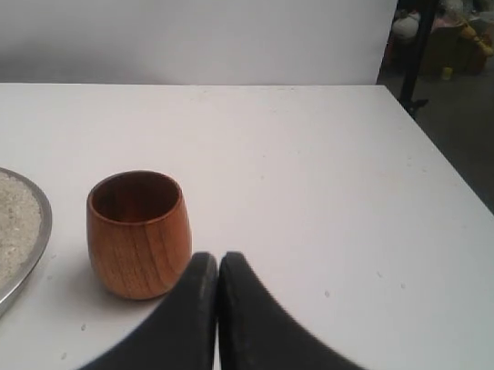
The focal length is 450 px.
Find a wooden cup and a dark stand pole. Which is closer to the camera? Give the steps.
Wooden cup: at (137, 225), depth ≈ 30.0 cm
Dark stand pole: at (413, 65), depth ≈ 74.3 cm
Depths: 30.0 < 74.3
Closer to the camera: wooden cup
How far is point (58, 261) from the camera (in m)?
0.377
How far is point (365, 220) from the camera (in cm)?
43.1
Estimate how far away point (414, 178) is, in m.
0.495
